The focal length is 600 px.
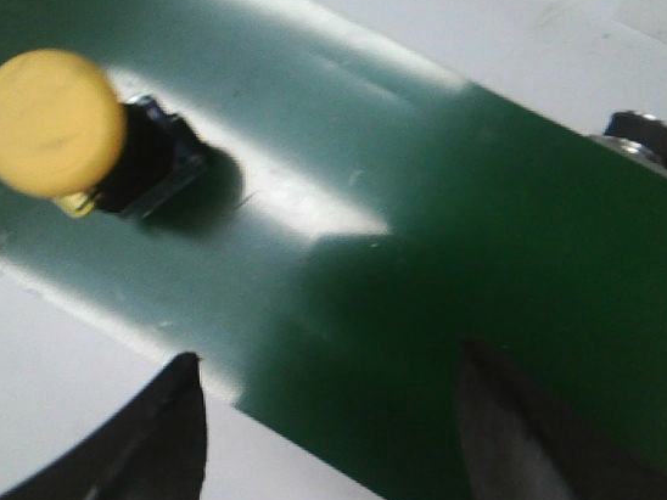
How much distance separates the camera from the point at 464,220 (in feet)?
0.705

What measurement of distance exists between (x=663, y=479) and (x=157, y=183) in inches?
6.37

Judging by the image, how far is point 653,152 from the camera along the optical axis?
237 millimetres

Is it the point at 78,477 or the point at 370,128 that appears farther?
the point at 370,128

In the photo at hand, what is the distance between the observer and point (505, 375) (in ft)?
0.326

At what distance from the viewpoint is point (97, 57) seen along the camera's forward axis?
8.74 inches

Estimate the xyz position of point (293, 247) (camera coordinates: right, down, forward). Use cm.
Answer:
(-1.4, -0.1, 21.8)

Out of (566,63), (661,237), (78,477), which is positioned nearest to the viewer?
(78,477)

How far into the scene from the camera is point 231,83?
219 mm

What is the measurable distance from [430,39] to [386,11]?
25mm

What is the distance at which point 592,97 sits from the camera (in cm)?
28.0

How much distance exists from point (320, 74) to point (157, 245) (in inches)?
3.41

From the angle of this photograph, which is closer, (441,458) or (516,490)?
(516,490)

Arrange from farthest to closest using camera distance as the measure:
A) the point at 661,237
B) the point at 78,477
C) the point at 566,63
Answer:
the point at 566,63, the point at 661,237, the point at 78,477

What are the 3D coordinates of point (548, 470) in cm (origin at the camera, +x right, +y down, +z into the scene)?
(2.6, 2.7, 7.5)

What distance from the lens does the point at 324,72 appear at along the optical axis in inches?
8.54

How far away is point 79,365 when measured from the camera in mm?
295

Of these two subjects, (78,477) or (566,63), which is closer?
(78,477)

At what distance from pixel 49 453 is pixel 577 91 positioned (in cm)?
30.5

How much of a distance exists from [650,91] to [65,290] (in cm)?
26.7

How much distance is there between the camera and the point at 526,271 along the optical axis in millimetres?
214

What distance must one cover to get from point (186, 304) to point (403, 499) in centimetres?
10.4

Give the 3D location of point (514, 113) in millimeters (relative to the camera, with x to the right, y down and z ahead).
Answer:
(64, -48, 213)
